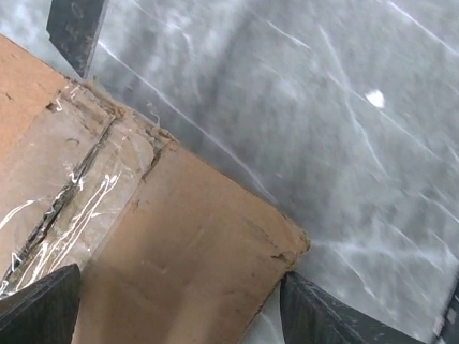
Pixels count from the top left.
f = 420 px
Say the depth of the box at (15, 175).
157 millimeters
Is the gripper's aim off the box at (15, 175) by no more than 30 millimeters? Reply YES or NO.
NO
